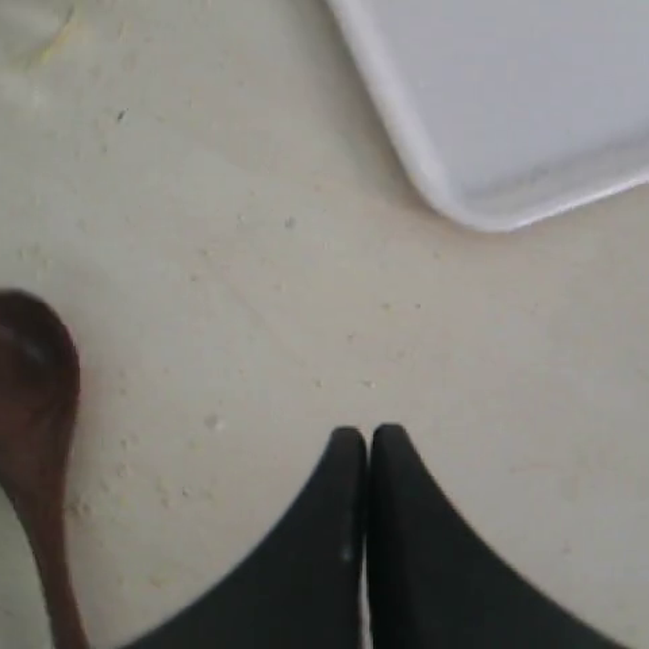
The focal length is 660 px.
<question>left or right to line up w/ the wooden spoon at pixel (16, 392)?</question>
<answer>From what I can see, left.</answer>
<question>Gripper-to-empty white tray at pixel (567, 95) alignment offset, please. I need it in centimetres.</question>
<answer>I'd say 8.8 cm to the right and 5.2 cm up.</answer>
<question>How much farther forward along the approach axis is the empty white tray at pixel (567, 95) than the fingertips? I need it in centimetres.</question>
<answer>About 20.6 cm.</answer>
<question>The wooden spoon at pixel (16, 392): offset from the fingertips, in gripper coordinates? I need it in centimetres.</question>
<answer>In gripper coordinates, the offset from the fingertips to the wooden spoon at pixel (16, 392) is 11.0 cm to the left, 3.0 cm down and 8.6 cm forward.</answer>
